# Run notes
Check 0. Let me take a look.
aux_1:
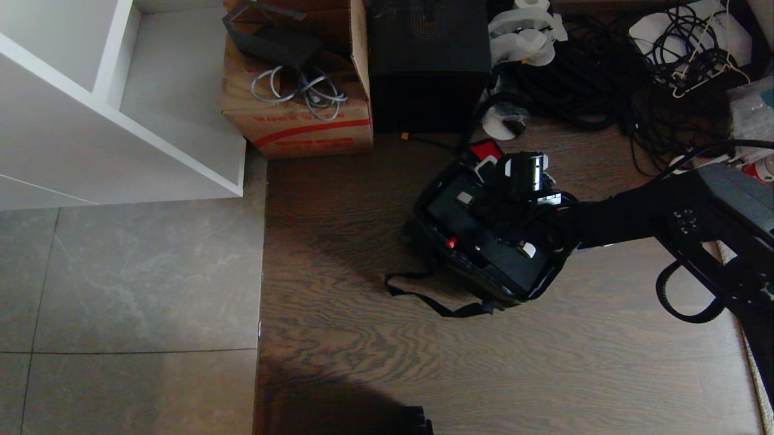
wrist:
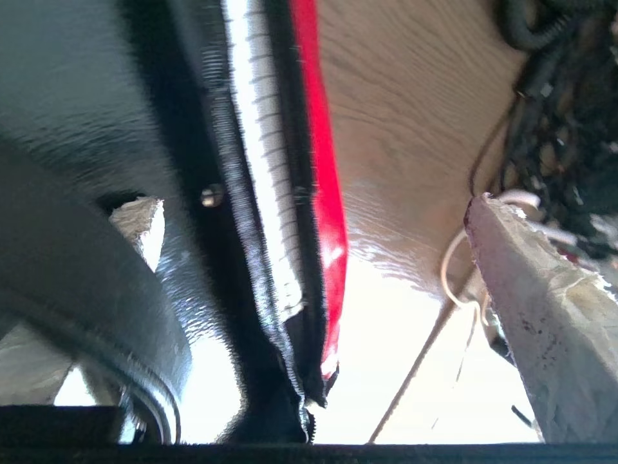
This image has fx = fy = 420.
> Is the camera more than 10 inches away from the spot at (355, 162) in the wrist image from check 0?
Yep.
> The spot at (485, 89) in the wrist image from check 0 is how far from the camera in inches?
About 19.0 inches.
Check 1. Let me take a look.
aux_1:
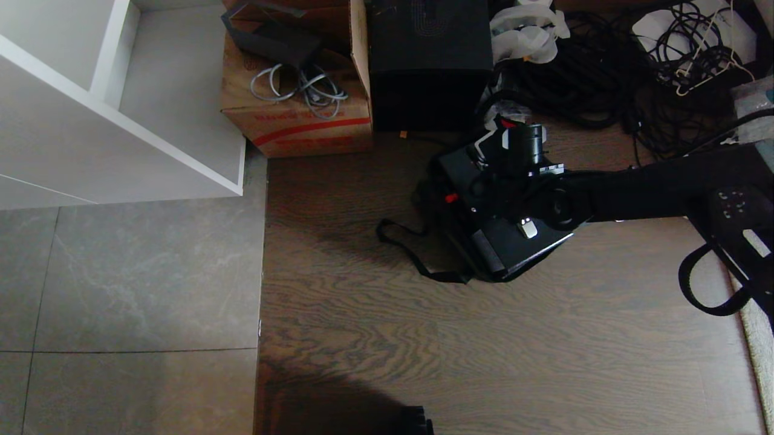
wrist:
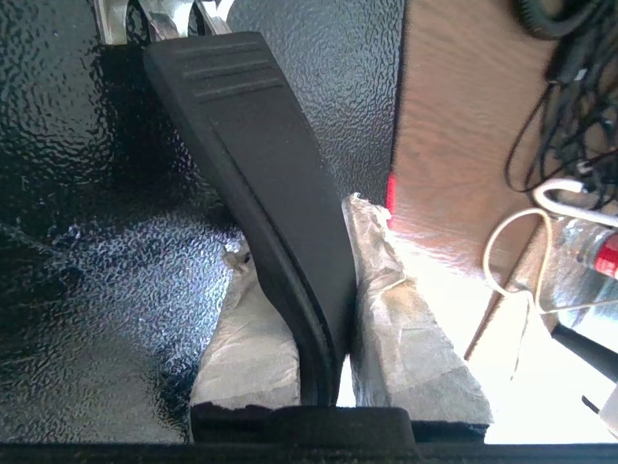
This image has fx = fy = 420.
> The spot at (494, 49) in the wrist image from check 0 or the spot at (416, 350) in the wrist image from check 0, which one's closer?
The spot at (494, 49) in the wrist image from check 0.
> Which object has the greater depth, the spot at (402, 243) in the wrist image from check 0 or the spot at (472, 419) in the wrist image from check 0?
The spot at (472, 419) in the wrist image from check 0.
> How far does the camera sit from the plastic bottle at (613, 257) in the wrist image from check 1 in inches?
About 25.0 inches.
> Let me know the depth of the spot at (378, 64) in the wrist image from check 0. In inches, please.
About 14.0 inches.
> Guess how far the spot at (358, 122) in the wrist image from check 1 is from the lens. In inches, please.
About 16.2 inches.
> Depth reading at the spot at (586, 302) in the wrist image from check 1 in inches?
About 35.5 inches.
